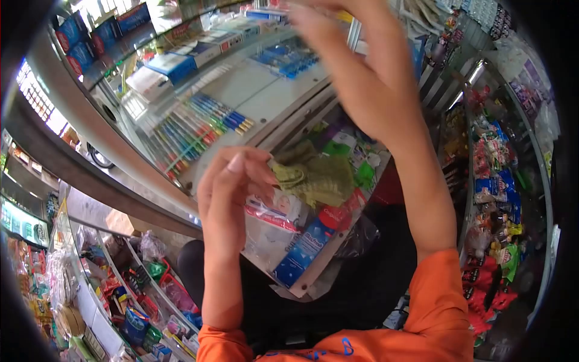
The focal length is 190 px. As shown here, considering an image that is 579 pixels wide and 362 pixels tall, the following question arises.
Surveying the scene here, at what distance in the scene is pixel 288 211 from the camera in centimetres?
41.7

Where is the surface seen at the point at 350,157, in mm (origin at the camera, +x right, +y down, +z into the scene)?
(172, -62, 453)

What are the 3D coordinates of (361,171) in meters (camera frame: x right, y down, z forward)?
(0.206, -0.027, 0.459)

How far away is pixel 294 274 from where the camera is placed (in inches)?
13.75

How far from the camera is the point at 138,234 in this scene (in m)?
1.004

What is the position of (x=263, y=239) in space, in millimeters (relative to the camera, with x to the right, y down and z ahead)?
(-46, 134, 416)

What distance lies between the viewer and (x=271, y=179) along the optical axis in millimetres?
178

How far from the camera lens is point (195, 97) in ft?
1.064

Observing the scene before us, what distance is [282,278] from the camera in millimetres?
345

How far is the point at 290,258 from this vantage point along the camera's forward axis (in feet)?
1.189

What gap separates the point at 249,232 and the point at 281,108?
0.917 ft

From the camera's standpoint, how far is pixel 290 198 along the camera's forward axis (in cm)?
42.5

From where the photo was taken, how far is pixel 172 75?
0.963ft
